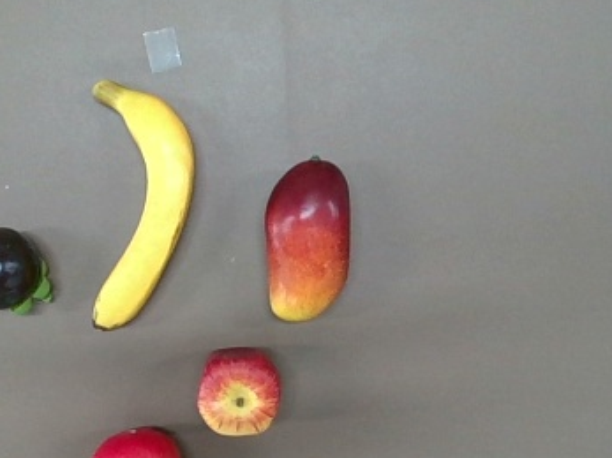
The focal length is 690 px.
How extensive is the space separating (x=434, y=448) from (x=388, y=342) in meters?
0.102

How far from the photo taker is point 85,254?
0.540 metres

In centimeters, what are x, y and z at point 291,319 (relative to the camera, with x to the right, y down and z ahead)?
(-1.1, 7.0, 52.5)

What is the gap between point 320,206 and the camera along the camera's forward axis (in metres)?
0.497

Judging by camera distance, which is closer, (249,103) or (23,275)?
(23,275)

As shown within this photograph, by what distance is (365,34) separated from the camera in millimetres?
545

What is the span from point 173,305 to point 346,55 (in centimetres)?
23.7

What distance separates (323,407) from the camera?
1.857ft

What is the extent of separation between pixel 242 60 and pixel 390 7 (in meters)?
0.117

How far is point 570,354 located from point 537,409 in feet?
0.173

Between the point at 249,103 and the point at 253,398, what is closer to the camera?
the point at 253,398

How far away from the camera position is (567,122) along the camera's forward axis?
56.2cm

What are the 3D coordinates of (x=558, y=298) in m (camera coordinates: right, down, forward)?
(0.202, 0.058, 0.573)

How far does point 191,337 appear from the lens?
55.3 centimetres

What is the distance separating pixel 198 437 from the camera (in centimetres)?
56.0

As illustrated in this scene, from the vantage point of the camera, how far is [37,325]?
0.541 meters

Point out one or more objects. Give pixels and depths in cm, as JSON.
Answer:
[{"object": "apple", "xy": [238, 391], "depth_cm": 49.8}, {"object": "banana", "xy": [154, 199], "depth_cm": 50.9}]
